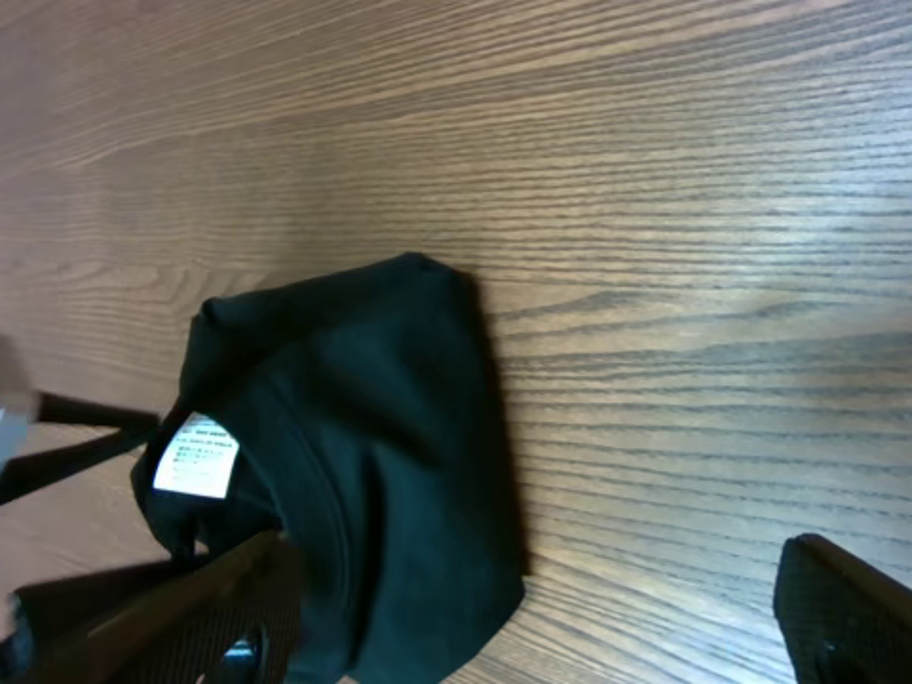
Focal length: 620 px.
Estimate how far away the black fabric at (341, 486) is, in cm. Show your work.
True size ≈ 14.5 cm
Edges: (152, 529), (506, 449)
Apparent size = √((506 − 152)² + (529 − 449)²) = 363 px
Depth = focal length × true size / apparent size = 620 × 14.5 / 363 = 24.8 cm
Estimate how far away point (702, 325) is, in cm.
23.8
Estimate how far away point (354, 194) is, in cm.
33.0
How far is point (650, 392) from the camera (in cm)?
25.3
